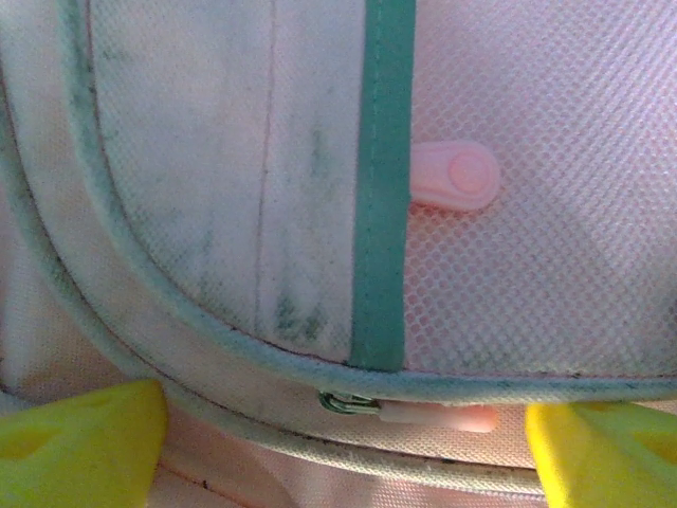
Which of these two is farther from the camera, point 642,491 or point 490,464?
point 490,464

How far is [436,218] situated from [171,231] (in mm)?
56

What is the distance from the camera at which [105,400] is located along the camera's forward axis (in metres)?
0.079

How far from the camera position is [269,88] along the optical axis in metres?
0.086

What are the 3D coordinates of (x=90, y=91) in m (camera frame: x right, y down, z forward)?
(-0.052, -0.034, 0.086)

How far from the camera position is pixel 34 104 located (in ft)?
0.300

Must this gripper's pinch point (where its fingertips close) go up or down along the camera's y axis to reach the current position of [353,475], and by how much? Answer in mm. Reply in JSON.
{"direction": "down", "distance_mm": 23}

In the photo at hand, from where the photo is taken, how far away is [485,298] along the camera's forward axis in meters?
0.084

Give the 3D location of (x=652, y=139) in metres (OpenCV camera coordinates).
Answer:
(0.066, -0.024, 0.086)

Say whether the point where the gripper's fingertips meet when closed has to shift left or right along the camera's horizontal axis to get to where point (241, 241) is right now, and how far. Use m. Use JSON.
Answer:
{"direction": "left", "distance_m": 0.021}

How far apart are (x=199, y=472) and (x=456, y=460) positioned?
0.065 meters

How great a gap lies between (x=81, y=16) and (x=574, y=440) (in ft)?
0.421

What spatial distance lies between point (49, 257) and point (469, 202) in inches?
3.78

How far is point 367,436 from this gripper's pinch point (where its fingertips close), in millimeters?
10

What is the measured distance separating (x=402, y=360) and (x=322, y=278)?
0.90 inches

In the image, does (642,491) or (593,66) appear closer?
(642,491)

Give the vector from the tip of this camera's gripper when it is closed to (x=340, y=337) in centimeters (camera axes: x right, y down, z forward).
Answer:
(-0.1, -1.7, -0.9)

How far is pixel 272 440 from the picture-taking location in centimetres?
9.5

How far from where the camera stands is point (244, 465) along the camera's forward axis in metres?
0.106

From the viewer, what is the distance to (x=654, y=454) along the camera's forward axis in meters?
0.062

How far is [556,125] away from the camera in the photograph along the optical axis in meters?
0.086

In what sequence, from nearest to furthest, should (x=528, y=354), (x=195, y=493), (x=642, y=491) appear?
(x=642, y=491) → (x=528, y=354) → (x=195, y=493)

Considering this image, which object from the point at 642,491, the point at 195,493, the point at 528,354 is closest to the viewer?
the point at 642,491

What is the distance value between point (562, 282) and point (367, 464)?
59mm

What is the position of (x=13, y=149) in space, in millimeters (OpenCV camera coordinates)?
(-75, -24, 94)

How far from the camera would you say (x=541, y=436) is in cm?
8.6

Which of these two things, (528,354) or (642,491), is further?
(528,354)
